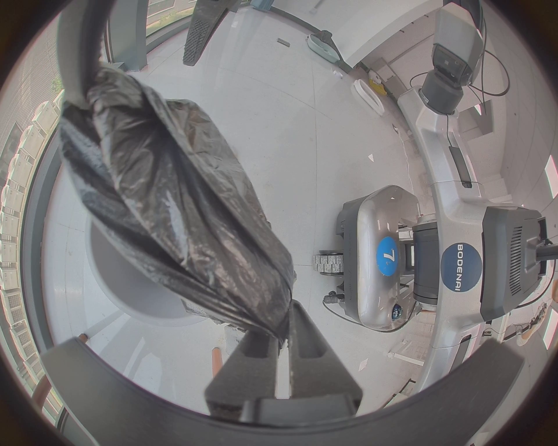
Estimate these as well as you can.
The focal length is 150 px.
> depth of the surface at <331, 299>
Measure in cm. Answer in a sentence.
Seen from the camera, the surface at <331, 299> lies at a depth of 42.0 centimeters.
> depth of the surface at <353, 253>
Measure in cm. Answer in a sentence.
Seen from the camera, the surface at <353, 253> lies at a depth of 35.5 centimeters.
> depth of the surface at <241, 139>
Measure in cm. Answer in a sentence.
Seen from the camera, the surface at <241, 139> lies at a depth of 46.9 centimeters.
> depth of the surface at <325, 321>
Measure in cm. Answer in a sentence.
Seen from the camera, the surface at <325, 321> lies at a depth of 49.3 centimeters.
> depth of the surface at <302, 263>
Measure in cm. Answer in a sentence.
Seen from the camera, the surface at <302, 263> lies at a depth of 49.4 centimeters.
